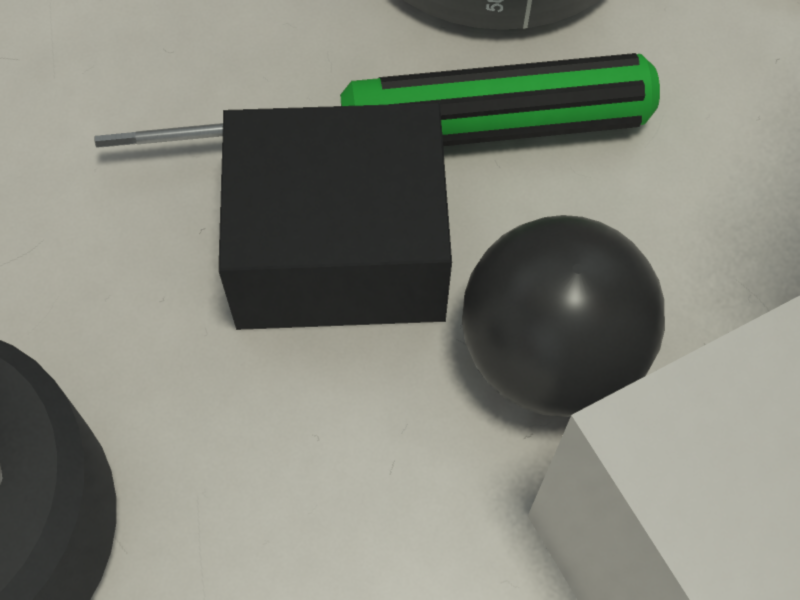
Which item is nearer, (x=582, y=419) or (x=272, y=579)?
(x=582, y=419)

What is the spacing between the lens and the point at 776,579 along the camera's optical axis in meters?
0.166

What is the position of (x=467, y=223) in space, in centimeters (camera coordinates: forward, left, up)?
(26.6, -1.7, 1.9)

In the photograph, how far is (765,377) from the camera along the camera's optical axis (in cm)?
18.0

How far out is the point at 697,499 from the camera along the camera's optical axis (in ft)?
0.561

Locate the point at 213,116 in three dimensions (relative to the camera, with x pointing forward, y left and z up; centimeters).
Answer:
(27.9, 4.8, 4.7)

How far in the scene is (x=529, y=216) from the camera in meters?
0.267

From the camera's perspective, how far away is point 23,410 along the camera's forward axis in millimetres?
206

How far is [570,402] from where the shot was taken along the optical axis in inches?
8.60

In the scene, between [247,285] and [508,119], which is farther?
[508,119]

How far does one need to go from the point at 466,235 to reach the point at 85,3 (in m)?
0.125

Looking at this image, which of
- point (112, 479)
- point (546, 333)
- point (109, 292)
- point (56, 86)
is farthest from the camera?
point (56, 86)

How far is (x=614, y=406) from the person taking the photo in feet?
0.583

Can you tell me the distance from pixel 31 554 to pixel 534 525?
102 mm

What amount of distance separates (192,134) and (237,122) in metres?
0.027

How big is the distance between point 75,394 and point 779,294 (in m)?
0.166

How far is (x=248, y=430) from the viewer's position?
0.242 metres
